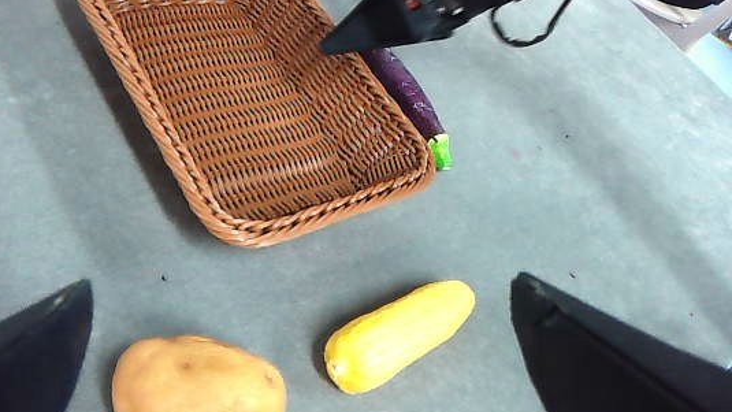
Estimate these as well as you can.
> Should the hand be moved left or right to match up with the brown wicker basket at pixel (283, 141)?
Left
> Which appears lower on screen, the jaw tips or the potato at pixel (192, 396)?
The potato at pixel (192, 396)
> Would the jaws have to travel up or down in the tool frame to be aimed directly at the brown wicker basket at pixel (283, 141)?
Down
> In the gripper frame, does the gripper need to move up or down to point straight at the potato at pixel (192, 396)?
Down
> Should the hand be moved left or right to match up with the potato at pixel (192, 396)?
Left
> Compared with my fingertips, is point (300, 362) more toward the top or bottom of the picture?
Bottom
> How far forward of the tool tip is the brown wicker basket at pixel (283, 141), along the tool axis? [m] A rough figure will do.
0.37 meters
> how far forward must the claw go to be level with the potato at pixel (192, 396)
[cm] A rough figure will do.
13 centimeters
